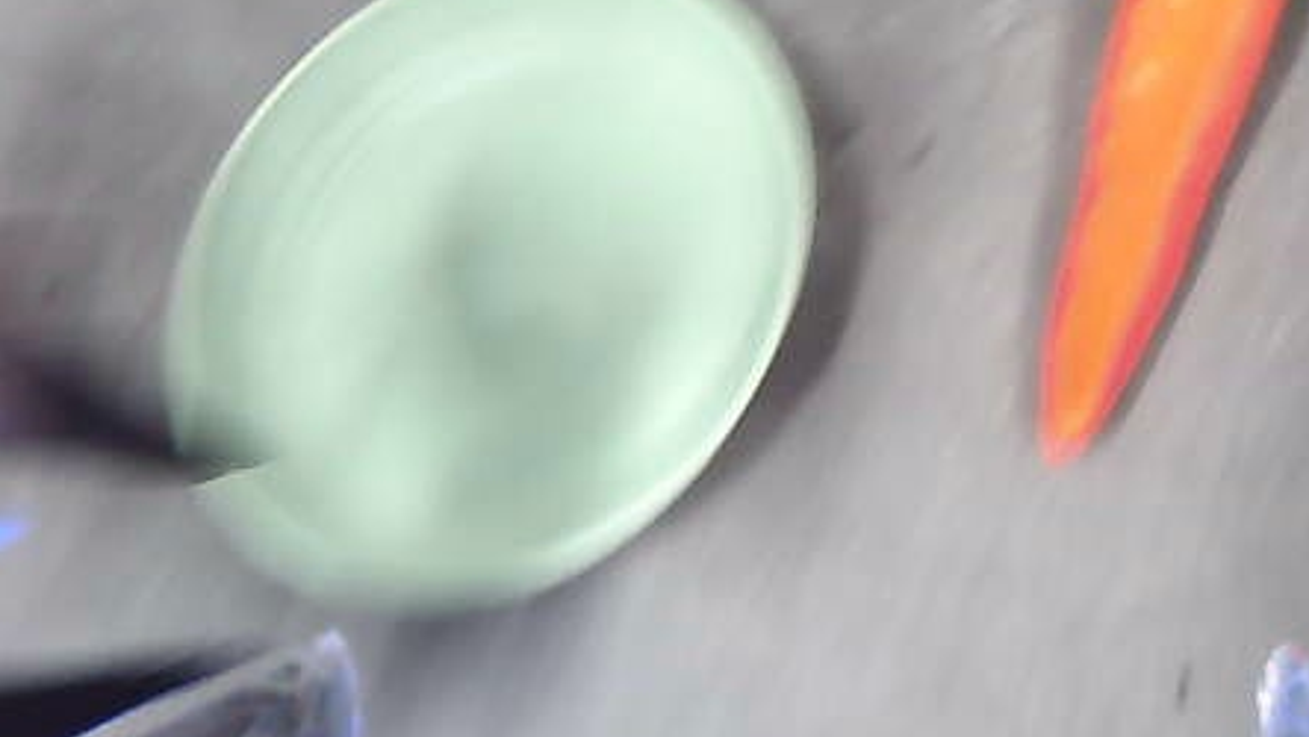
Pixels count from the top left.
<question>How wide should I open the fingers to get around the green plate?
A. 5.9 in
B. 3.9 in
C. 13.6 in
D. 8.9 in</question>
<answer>D</answer>
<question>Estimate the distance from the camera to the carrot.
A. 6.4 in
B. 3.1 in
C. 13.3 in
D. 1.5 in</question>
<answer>C</answer>
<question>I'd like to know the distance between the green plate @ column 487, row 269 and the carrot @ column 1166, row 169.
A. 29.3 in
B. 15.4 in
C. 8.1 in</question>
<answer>C</answer>
